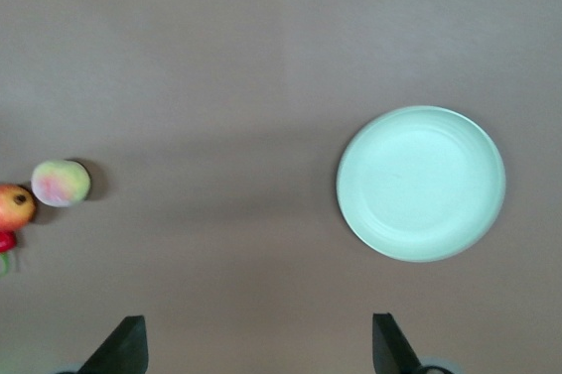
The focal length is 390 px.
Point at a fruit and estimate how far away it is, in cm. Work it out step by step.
Position in the image: (8, 205)
Edges: (5, 185), (5, 231)
Apparent span = 231 - 185 = 46 px
Real span ~ 7.6 cm
Depth = focal length * real span / apparent span = 390 * 7.6 / 46 = 64.4 cm
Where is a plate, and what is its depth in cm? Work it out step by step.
Position in the image: (420, 180)
Edges: (337, 184), (504, 184)
Apparent span = 504 - 337 = 167 px
Real span ~ 22.8 cm
Depth = focal length * real span / apparent span = 390 * 22.8 / 167 = 53.2 cm
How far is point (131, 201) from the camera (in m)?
0.640
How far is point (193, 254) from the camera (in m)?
0.648
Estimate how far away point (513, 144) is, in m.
0.527
